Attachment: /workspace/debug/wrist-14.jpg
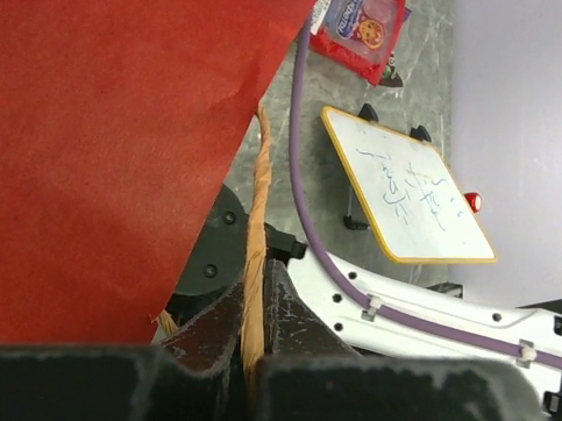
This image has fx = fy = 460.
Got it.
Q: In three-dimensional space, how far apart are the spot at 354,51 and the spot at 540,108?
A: 0.433 m
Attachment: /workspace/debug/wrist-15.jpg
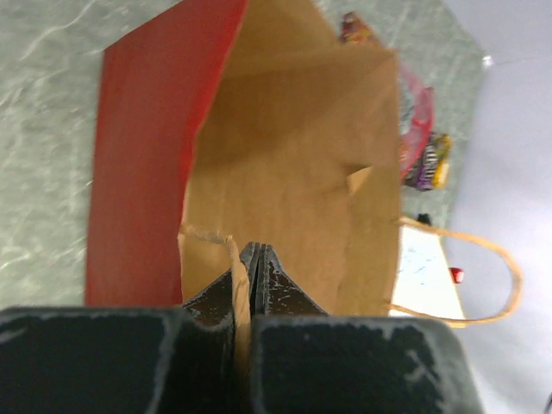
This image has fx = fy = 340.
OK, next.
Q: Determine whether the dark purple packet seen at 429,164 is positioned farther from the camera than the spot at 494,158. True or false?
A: false
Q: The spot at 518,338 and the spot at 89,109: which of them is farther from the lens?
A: the spot at 518,338
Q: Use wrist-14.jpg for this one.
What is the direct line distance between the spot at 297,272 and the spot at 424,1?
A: 0.656 m
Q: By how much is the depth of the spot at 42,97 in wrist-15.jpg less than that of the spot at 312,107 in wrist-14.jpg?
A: 0.246 m
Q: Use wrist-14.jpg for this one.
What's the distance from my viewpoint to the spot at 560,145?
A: 0.761 m
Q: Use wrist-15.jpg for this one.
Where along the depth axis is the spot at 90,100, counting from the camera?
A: 0.350 m
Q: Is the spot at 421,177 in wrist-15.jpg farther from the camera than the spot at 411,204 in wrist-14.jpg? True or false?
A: true
